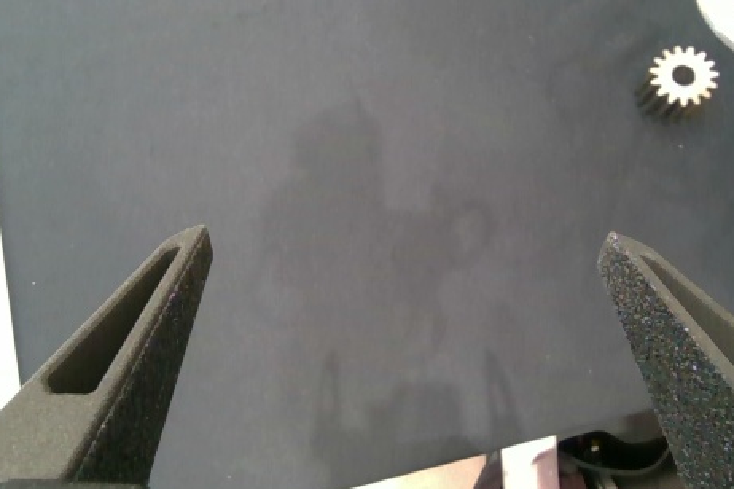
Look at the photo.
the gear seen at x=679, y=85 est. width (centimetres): 3.9
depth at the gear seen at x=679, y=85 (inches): 13.1
